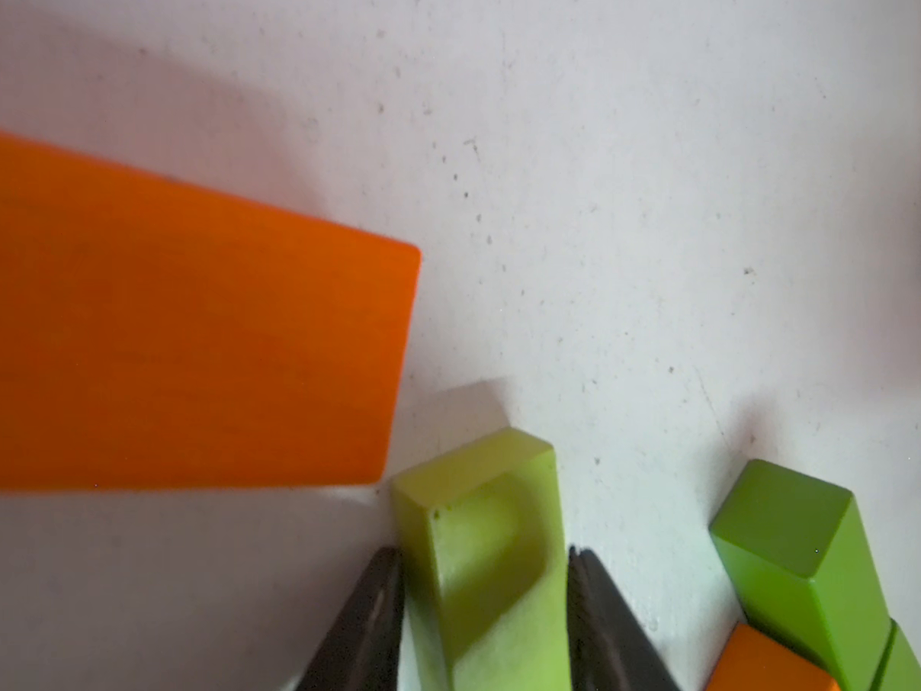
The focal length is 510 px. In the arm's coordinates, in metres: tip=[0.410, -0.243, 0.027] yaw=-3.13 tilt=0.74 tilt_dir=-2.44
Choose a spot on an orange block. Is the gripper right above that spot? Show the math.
Orange block: pixel (23, 318)
Where the gripper would land: (480, 578)
Offset right in the picture ≈ -0.060 m
Offset up in the picture ≈ 0.050 m
Picture right, in the arm's axes = (cos(yaw), sin(yaw)) = (cos(-3.13), sin(-3.13)) = (-1.000, -0.012)
Picture up, in the arm's axes = (-sin(yaw), cos(yaw)) = (0.012, -1.000)
Move = offset right * picture right + offset up * picture up = -0.060 * (-1.000, -0.012) + 0.050 * (0.012, -1.000) = (0.061, -0.049) m
Target = tip + move = (0.410, -0.243) + (0.061, -0.049) = (0.471, -0.292) m
Length of the move = sqrt(0.061^2 + (-0.049)^2) = 0.078 m
Lined up (within 0.02 m)? 0.078 >= 0.02, so no
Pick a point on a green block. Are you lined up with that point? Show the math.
Green block: pixel (791, 540)
Where the gripper would land: (480, 578)
Offset right in the picture ≈ 0.100 m
Offset up in the picture ≈ -0.017 m (measured in the arm's xy plane; from this camera angle, the point appears above the landing spot)
Picture right, in the arm's axes = (cos(yaw), sin(yaw)) = (cos(-3.13), sin(-3.13)) = (-1.000, -0.012)
Picture up, in the arm's axes = (-sin(yaw), cos(yaw)) = (0.012, -1.000)
Move = offset right * picture right + offset up * picture up = 0.100 * (-1.000, -0.012) + (-0.017) * (0.012, -1.000) = (-0.100, 0.016) m
Target = tip + move = (0.410, -0.243) + (-0.100, 0.016) = (0.310, -0.227) m
Length of the move = sqrt((-0.100)^2 + 0.016^2) = 0.101 m
Lined up (within 0.02 m)? 0.101 >= 0.02, so no
